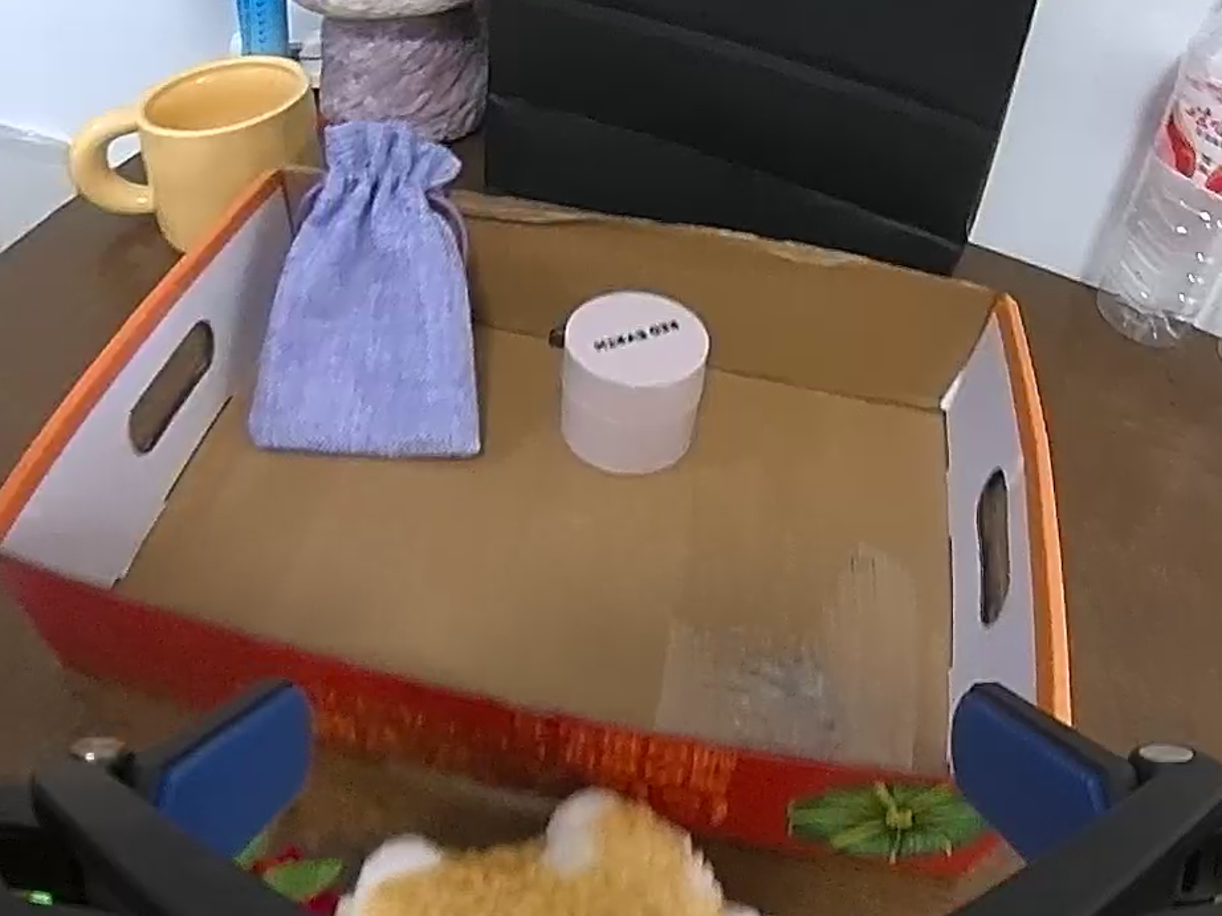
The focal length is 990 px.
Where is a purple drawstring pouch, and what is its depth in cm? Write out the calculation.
Pixel: (366, 358)
Opposite edges: (365, 121), (365, 455)
Apparent size = 455 - 121 = 334 px
Real size: about 13.5 cm
Distance = focal length * real size / apparent size = 990 * 13.5 / 334 = 40.0 cm
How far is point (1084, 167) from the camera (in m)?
0.501
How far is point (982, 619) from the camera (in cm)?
32.5
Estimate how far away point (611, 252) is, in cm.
41.3
